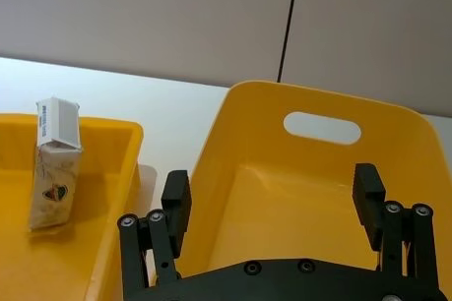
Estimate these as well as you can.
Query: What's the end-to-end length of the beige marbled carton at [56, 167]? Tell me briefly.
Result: The estimated length of the beige marbled carton at [56, 167] is 0.122 m.
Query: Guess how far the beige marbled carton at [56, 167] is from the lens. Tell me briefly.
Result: From the lens, the beige marbled carton at [56, 167] is about 0.318 m away.
